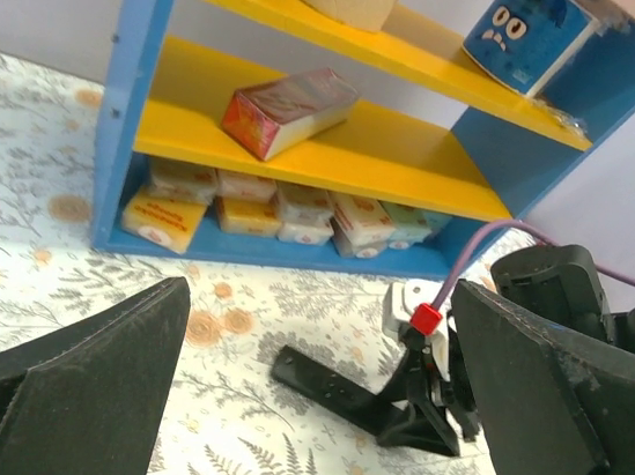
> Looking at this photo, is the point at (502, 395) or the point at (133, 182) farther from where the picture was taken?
The point at (133, 182)
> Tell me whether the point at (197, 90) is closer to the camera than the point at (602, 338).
No
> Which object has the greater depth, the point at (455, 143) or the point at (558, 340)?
The point at (455, 143)
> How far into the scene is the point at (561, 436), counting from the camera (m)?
0.081 m
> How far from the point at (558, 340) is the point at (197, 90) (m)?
0.427 m
